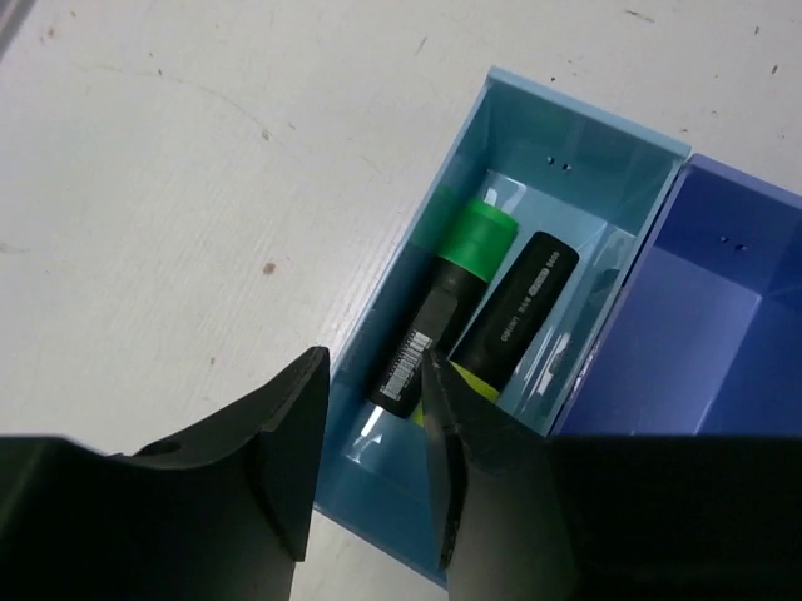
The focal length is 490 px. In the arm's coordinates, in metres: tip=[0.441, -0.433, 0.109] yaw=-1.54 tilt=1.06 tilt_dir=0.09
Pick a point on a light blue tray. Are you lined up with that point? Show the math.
Light blue tray: pixel (583, 113)
Where the gripper would land if lowered vertically: (398, 370)
Error right in the image: about 0.071 m
Error up in the image: about 0.086 m
Image right, in the arm's axes = (cos(yaw), sin(yaw)) = (cos(-1.54), sin(-1.54)) = (0.031, -1.000)
Image up, in the arm's axes = (-sin(yaw), cos(yaw)) = (1.000, 0.031)
Move = error right * image right + error up * image up = 0.071 * (0.031, -1.000) + 0.086 * (1.000, 0.031) = (0.088, -0.068) m
New position = tip + move = (0.441, -0.433) + (0.088, -0.068) = (0.529, -0.501) m
Distance to move = sqrt(0.088^2 + (-0.068)^2) = 0.111 m
Lined up (within 0.02 m)? 0.111 >= 0.02, so no
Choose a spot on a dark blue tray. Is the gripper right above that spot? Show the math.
Dark blue tray: pixel (702, 326)
Where the gripper would land if lowered vertically: (398, 370)
Error right in the image: about 0.138 m
Error up in the image: about 0.021 m
Image right, in the arm's axes = (cos(yaw), sin(yaw)) = (cos(-1.54), sin(-1.54)) = (0.031, -1.000)
Image up, in the arm's axes = (-sin(yaw), cos(yaw)) = (1.000, 0.031)
Move = error right * image right + error up * image up = 0.138 * (0.031, -1.000) + 0.021 * (1.000, 0.031) = (0.025, -0.137) m
New position = tip + move = (0.441, -0.433) + (0.025, -0.137) = (0.466, -0.570) m
Distance to move = sqrt(0.025^2 + (-0.137)^2) = 0.139 m
Lined up (within 0.02 m)? 0.139 >= 0.02, so no
